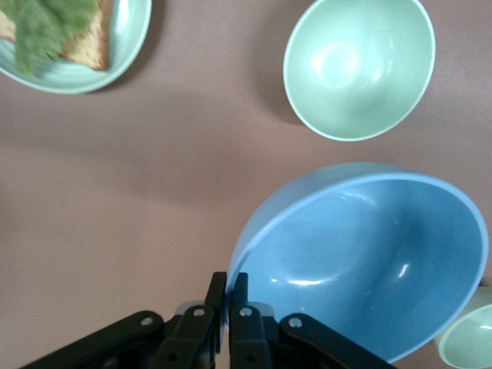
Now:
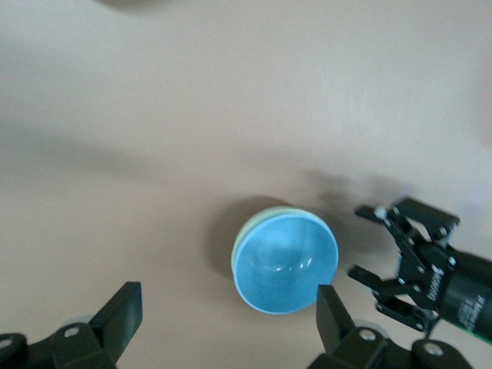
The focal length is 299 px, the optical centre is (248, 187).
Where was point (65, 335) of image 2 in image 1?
on the gripper
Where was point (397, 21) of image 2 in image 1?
out of view
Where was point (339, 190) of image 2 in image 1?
out of view
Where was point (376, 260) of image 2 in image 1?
out of view
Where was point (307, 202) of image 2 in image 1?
out of view
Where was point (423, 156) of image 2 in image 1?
out of view
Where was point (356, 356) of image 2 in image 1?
on the gripper
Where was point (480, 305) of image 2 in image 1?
out of view
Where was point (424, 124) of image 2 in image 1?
out of view
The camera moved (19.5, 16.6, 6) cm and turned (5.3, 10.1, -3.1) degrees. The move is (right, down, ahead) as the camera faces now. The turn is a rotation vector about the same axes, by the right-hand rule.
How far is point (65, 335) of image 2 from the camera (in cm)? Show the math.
Same point in image 1: it moves with the camera, so can't triangulate
Depth by eye: about 10.2 cm
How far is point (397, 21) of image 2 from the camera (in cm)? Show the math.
Same point in image 1: out of view, so can't triangulate
Depth by eye: about 35.2 cm
